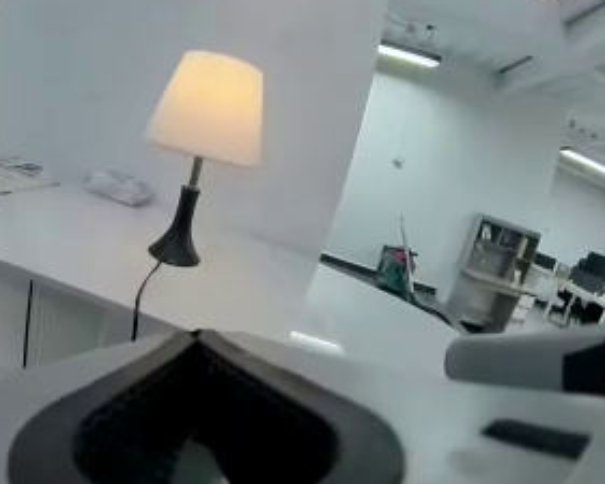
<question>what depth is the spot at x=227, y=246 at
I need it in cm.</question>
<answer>75 cm.</answer>
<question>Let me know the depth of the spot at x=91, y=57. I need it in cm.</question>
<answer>75 cm.</answer>
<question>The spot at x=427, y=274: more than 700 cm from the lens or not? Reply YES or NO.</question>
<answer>NO.</answer>
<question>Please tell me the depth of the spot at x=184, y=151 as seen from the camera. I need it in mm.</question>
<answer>440 mm.</answer>
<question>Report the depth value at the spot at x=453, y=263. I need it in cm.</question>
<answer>383 cm.</answer>
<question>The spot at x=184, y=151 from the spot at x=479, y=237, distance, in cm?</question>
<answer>387 cm.</answer>
